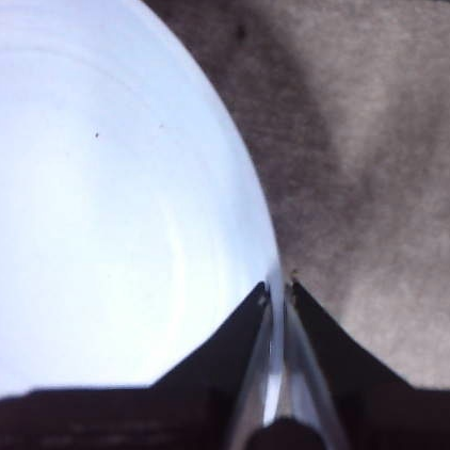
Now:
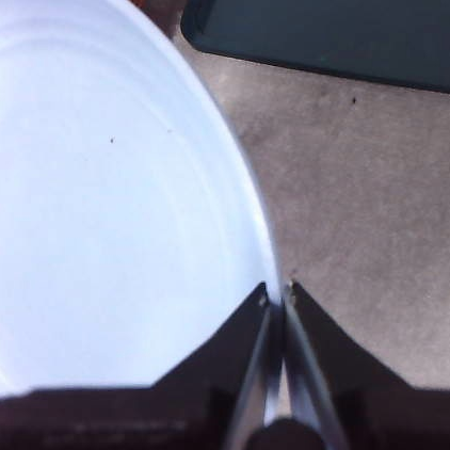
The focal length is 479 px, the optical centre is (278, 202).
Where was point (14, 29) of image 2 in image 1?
out of view
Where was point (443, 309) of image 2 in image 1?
out of view
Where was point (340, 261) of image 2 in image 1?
hidden
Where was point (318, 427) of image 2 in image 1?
on the gripper
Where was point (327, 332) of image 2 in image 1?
on the gripper
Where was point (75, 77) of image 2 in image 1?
out of view
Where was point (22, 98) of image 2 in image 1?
out of view
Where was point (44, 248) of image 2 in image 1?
out of view
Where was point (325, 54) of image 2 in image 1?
out of view
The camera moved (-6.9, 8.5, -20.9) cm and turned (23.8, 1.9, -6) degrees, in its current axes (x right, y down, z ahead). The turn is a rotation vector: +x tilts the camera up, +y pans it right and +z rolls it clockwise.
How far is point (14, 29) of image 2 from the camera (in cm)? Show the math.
Same point in image 1: out of view, so can't triangulate
Estimated depth ≈ 15.7 cm
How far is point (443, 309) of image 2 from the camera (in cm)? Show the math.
Same point in image 1: out of view, so can't triangulate
Estimated depth ≈ 30.4 cm
